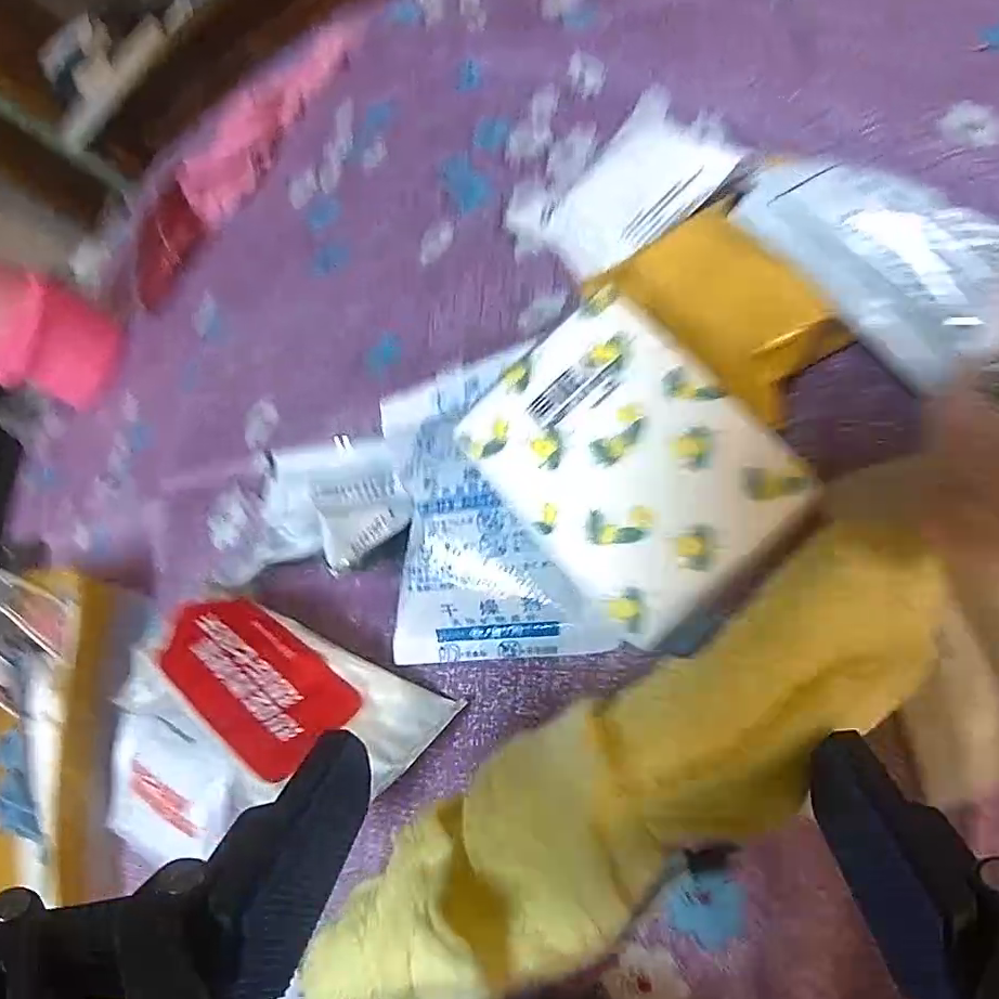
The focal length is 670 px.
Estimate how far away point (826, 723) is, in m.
0.116
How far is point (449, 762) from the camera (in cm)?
18.1
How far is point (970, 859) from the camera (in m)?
0.071
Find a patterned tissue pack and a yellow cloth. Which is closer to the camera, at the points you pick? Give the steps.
Patterned tissue pack: at (648, 484), depth ≈ 14.5 cm
Yellow cloth: at (516, 880), depth ≈ 11.9 cm
Compare the depths: 11.9 < 14.5
Closer to the camera: yellow cloth
